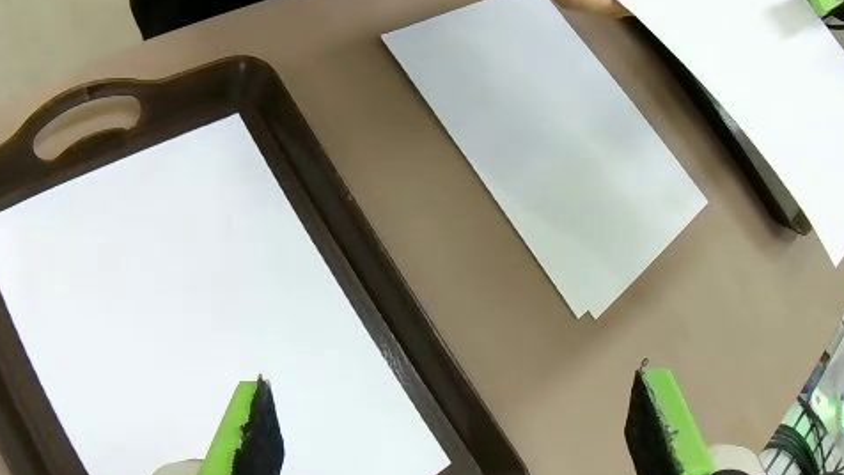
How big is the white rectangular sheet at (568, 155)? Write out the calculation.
Physical size ≈ 30.0 cm
Endpoints: (465, 7), (646, 266)
Size in pixels = sqrt((646 - 465)^2 + (266 - 7)^2) = 316 px
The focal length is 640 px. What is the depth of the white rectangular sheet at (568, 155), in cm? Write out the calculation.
Depth = focal length * physical size / size in pixels = 640 * 30.0 / 316 = 60.8 cm
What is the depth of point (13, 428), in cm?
30.8
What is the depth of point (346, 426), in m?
0.400
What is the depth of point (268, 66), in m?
0.461
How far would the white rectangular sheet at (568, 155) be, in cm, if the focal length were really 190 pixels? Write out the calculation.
Depth = focal length * physical size / size in pixels = 190 * 30.0 / 316 = 18.0 cm
